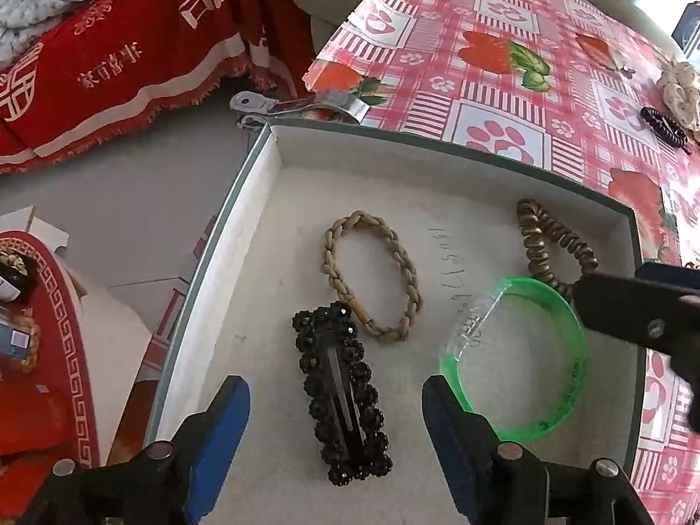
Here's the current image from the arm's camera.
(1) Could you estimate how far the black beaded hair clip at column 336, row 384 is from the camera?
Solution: 14.3 centimeters
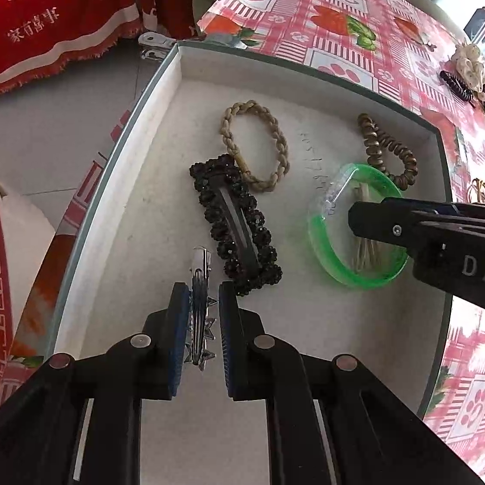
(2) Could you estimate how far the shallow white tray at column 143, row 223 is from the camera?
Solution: 14.8 centimeters
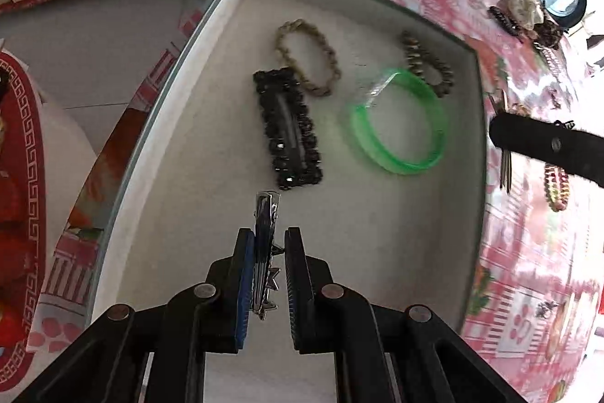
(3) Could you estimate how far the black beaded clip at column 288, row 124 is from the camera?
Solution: 16.5 centimeters
